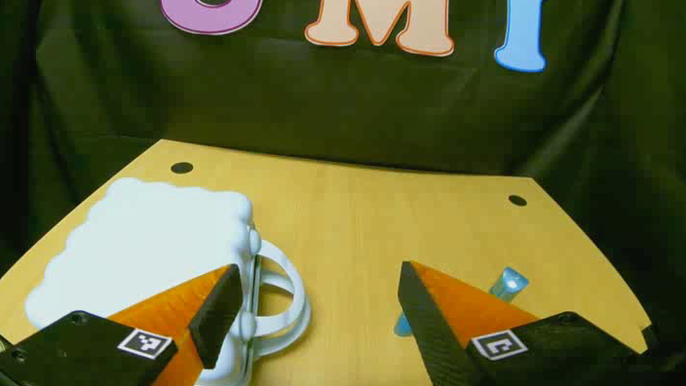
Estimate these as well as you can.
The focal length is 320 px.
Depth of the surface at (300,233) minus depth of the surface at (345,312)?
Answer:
by 13.9cm
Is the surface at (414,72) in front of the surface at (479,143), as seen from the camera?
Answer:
Yes.
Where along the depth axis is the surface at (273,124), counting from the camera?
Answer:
It's roughly 72.0cm from the lens.
